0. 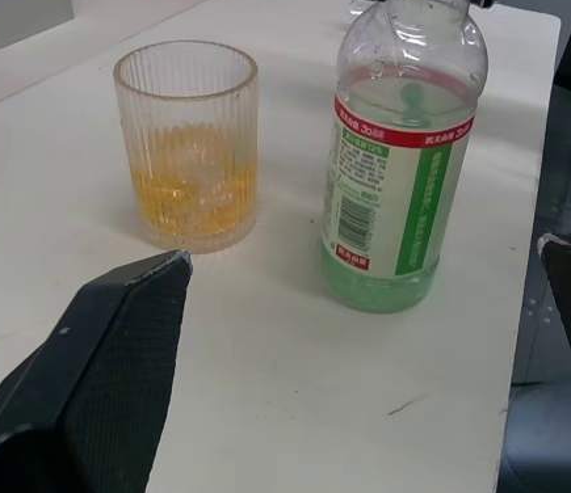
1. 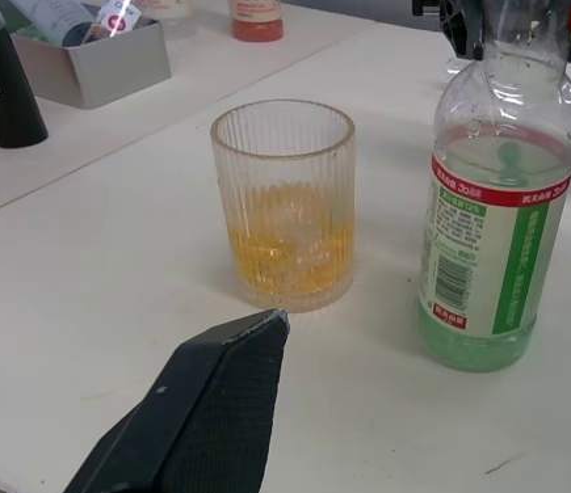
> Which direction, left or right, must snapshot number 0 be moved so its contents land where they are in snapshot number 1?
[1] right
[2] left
1
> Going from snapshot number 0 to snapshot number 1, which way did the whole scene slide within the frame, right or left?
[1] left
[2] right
2
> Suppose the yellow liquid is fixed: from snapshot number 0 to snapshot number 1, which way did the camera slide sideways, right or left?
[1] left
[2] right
1
